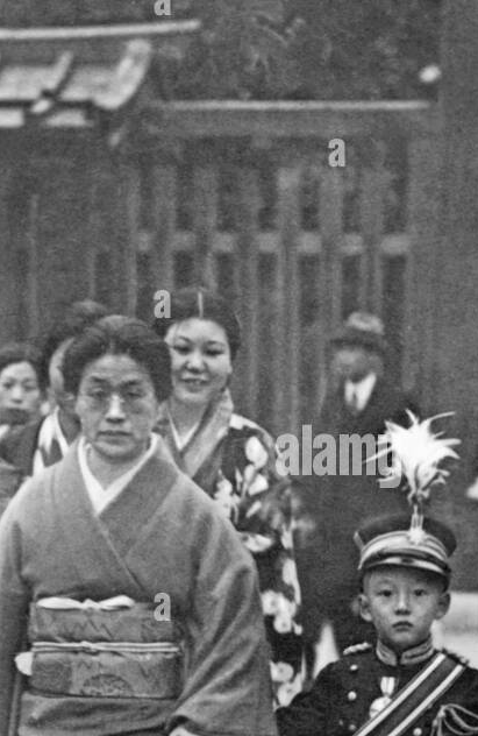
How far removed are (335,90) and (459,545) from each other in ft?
3.92

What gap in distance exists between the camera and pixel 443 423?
17.1 feet

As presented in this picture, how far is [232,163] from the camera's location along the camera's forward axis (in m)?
5.39

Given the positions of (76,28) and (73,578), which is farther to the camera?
(76,28)

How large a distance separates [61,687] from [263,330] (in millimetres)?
1365

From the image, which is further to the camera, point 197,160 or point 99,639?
point 197,160

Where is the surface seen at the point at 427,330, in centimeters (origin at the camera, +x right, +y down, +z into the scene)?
(48, -10, 529)

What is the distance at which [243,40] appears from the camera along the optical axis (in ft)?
17.6

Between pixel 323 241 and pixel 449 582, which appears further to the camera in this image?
pixel 323 241

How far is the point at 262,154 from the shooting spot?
5342mm

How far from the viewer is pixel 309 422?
5.13 m

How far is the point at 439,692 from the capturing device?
4219mm

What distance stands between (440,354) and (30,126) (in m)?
1.22

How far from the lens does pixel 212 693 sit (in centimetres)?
423

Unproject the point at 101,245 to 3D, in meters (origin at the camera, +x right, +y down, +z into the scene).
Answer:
(-0.35, -0.31, 5.35)

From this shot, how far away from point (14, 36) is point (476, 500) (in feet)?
5.55

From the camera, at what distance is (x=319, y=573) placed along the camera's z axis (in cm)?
502

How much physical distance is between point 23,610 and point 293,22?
1.82 m

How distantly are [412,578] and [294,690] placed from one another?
725 millimetres

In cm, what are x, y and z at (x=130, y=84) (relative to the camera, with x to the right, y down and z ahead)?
(-27, -72, 538)

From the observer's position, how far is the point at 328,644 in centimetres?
536
